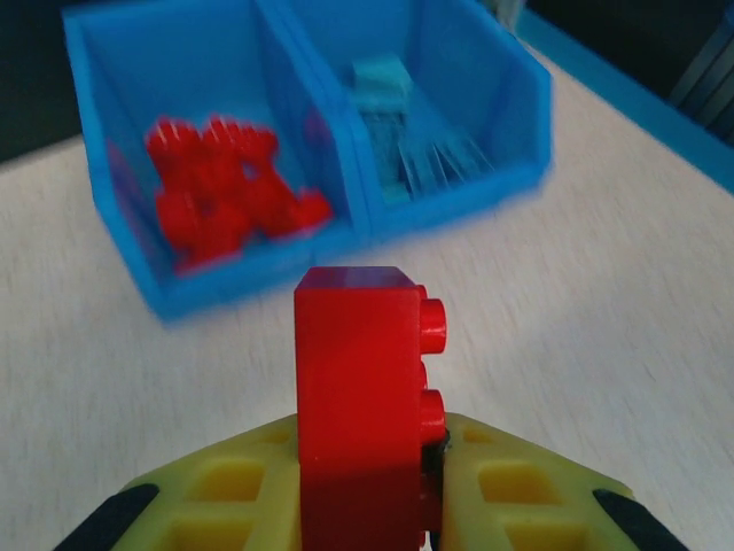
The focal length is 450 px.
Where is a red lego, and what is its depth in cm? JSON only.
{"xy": [371, 416], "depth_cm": 7.1}
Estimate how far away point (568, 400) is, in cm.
30.5
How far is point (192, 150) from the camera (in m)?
0.376
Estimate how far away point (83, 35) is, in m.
0.326
